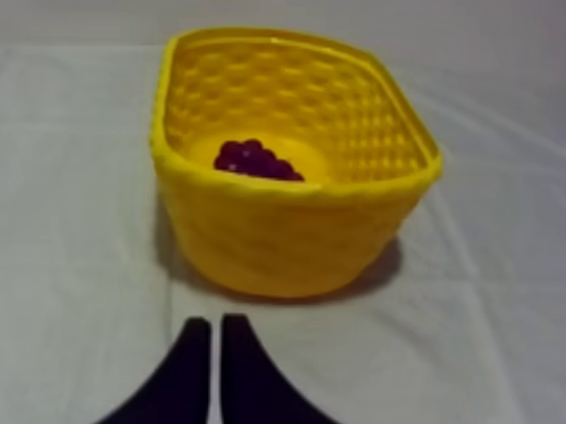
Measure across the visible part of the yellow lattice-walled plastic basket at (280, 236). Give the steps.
Real span ≈ 16.4 cm
Edges: (151, 148), (433, 183)
Span in the image = √((433 − 151)² + (183 − 148)²) = 284 px
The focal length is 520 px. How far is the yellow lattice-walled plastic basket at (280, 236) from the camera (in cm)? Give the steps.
Depth = focal length × real span / span in the image = 520 × 16.4 / 284 = 30.0 cm
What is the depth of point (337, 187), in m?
0.27
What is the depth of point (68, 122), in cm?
48.2
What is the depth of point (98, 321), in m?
0.32
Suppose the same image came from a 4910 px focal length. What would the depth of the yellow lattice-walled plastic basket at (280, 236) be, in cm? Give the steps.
Depth = focal length × real span / span in the image = 4910 × 16.4 / 284 = 283.5 cm
